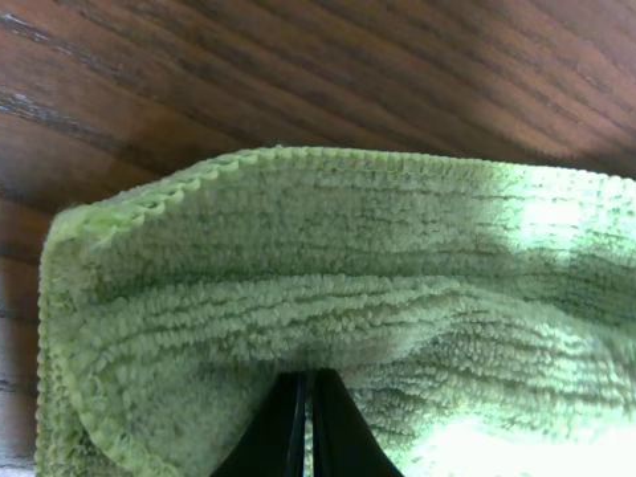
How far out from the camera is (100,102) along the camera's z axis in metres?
0.07

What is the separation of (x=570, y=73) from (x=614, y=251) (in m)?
0.05

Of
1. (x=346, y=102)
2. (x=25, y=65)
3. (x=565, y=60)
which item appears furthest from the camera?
(x=565, y=60)

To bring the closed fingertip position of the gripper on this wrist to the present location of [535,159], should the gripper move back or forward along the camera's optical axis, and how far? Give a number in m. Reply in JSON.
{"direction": "forward", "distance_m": 0.019}

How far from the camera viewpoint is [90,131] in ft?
0.23

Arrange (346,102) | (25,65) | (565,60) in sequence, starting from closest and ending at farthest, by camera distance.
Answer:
(25,65), (346,102), (565,60)

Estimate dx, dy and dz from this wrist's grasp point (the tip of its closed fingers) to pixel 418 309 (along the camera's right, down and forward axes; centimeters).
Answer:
(2.6, -1.8, 0.1)

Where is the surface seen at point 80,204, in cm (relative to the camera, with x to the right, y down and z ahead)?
(-4.0, -0.6, 7.1)

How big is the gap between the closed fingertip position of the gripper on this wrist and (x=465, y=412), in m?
0.04

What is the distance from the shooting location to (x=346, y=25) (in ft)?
0.27

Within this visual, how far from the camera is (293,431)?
68 mm

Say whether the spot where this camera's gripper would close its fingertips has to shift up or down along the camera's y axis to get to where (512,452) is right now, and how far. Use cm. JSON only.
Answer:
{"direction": "down", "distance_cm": 2.2}

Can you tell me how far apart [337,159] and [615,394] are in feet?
0.33

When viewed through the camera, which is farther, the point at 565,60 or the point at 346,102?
the point at 565,60

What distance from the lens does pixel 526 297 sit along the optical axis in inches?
4.56

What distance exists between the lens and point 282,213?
0.271 ft

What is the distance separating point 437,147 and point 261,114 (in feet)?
0.14

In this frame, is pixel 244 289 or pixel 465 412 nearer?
pixel 244 289

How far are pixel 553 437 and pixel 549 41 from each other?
10.0 centimetres

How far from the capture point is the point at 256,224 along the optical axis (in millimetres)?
81

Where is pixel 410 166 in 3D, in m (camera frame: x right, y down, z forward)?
(0.019, -0.015, 0.092)

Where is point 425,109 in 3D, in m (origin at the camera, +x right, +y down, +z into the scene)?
(0.024, -0.029, 0.096)

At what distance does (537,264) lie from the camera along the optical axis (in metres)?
0.12

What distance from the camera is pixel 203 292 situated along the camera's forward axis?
0.260 ft

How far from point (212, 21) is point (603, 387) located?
0.425ft

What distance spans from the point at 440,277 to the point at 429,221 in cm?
1.4
